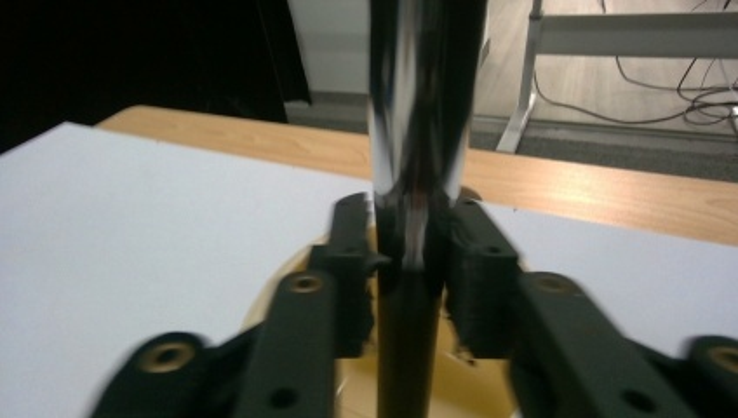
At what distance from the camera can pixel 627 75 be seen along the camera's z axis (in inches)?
70.03

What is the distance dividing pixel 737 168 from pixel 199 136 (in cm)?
162.2

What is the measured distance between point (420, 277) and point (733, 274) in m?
0.236

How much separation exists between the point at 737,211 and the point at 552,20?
1.344 meters

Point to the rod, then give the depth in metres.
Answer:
(423, 105), 0.072 metres

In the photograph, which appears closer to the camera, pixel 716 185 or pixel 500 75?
pixel 716 185

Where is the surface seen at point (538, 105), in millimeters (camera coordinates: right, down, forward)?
(761, -461, 1686)

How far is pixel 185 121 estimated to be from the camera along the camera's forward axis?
0.530 metres

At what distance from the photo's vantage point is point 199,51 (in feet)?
4.398

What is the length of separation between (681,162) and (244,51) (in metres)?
1.553

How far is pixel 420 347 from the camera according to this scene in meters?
0.102

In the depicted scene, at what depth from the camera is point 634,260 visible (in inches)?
9.12

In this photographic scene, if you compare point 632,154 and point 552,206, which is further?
point 632,154

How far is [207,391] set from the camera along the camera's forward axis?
0.058m

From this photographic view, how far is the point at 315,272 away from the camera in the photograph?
0.248ft

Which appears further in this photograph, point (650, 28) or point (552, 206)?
point (650, 28)

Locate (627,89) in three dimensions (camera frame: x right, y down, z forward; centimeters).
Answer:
(116.4, -53.4, 168.7)

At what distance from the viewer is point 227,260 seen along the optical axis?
28.0 cm
